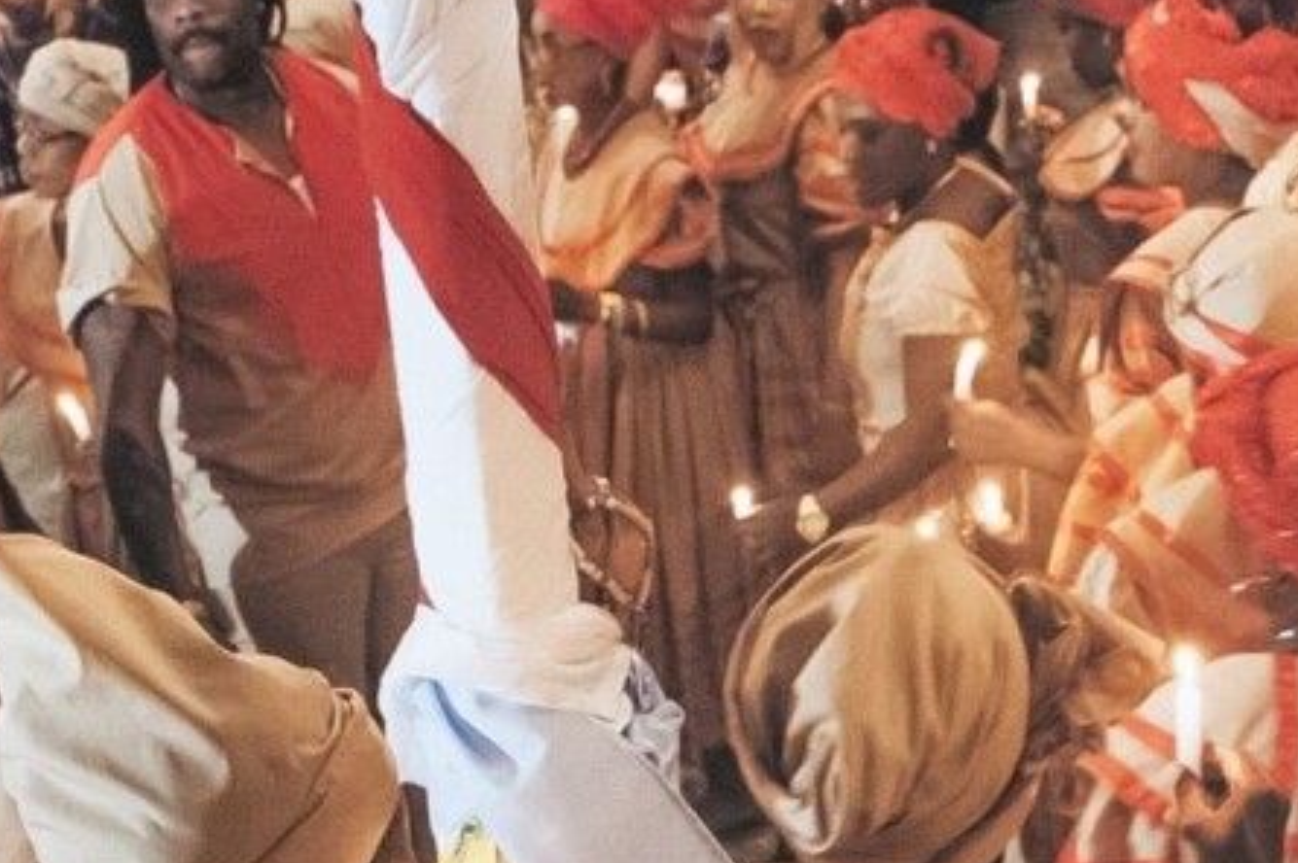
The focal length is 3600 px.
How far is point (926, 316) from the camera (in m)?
3.316
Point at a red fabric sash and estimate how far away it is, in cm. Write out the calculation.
Position in the image: (462, 249)
Opposite edges: (357, 33), (558, 435)
Apparent size = sqrt((558 - 357)**2 + (435 - 33)**2) = 449 px
Actual size ~ 36.5 cm
Depth = focal length * actual size / apparent size = 3600 * 36.5 / 449 = 292.7 cm
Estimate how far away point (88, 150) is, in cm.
308.1
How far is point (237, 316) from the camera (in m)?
3.100
